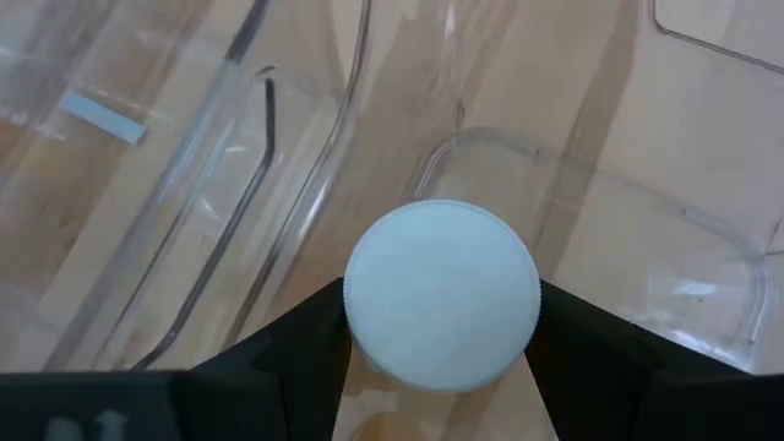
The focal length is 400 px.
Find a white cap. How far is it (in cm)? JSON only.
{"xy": [442, 289], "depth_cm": 8.8}
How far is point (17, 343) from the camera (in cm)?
16.9
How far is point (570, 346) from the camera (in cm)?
7.6
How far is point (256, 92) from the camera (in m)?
0.18
